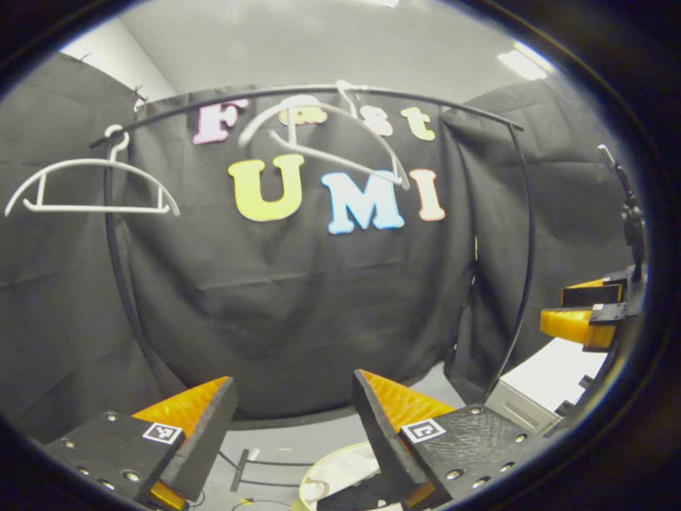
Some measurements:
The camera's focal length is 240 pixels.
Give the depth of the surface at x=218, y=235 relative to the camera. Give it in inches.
I'd estimate 33.9 inches.

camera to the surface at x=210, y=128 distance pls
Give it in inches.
The camera is 33.6 inches from the surface at x=210, y=128.

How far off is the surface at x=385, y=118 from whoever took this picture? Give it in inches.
Roughly 39.0 inches.

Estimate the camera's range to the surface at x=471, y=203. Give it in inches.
Its depth is about 42.3 inches.

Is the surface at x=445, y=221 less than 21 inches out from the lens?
nope

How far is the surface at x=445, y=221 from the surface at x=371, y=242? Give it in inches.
I'd say 16.3 inches.

